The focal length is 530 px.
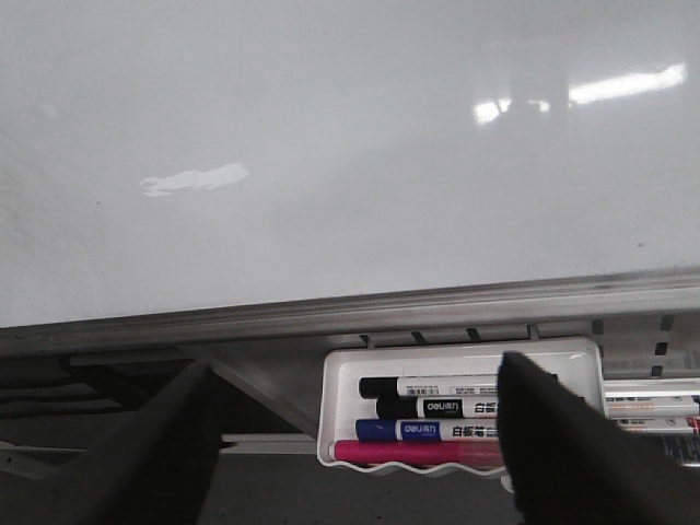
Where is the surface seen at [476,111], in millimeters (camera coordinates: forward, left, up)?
(226, -51, 59)

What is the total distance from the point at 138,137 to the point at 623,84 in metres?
0.23

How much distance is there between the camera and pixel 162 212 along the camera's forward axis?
11.47 inches

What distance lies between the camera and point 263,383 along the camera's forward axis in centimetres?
50.4

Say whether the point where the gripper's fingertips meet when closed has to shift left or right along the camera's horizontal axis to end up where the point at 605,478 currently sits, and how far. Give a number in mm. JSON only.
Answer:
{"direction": "right", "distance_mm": 31}

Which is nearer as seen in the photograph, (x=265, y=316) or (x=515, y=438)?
(x=515, y=438)

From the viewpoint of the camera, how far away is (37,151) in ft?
1.00

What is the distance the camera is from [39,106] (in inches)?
11.56

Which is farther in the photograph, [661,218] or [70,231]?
[70,231]

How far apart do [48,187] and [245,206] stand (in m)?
0.12

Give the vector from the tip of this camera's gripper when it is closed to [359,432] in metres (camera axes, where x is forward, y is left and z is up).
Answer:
(0.285, -0.003, -0.104)

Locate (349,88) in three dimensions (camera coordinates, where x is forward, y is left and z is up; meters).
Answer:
(0.239, 0.002, 0.073)

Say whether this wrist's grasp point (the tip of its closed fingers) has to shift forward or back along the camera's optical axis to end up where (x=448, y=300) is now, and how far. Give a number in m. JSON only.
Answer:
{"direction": "forward", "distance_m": 0.138}

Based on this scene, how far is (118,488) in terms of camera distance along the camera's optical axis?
0.227 feet

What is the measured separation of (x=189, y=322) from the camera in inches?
12.13

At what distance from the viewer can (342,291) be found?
27.3 centimetres

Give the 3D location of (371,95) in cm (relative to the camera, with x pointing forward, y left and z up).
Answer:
(23.7, -0.7, 6.9)

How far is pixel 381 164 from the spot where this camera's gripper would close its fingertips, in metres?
0.15

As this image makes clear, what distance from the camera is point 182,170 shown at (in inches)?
10.99

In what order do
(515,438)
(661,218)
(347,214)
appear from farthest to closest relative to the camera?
1. (347,214)
2. (661,218)
3. (515,438)

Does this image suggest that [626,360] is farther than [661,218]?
Yes

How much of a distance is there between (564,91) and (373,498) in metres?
1.01

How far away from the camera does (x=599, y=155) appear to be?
0.710ft

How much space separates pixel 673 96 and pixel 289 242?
0.18m

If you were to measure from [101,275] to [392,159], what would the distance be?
0.628 feet

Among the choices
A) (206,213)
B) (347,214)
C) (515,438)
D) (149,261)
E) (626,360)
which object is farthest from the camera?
(626,360)

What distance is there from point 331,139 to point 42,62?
165 mm
